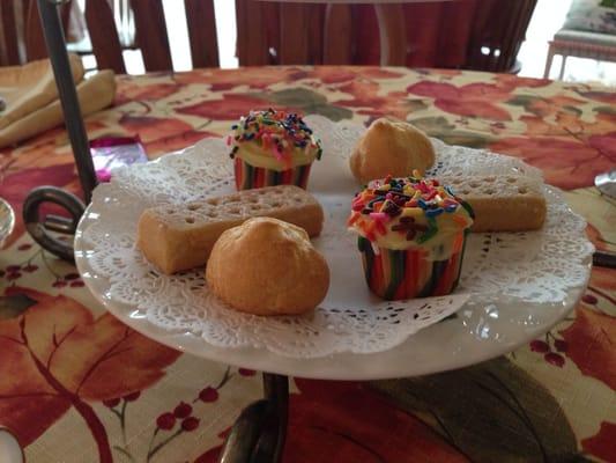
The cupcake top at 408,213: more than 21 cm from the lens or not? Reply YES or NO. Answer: YES
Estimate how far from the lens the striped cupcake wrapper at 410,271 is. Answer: 35.1 cm
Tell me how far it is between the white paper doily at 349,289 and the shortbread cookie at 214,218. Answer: 6.1 cm
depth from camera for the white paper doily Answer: 36.3 cm
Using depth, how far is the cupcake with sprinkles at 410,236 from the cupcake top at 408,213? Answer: 0.9 cm
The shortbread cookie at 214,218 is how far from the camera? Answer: 37.3 cm
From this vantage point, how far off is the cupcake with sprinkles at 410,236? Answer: 34.5 cm
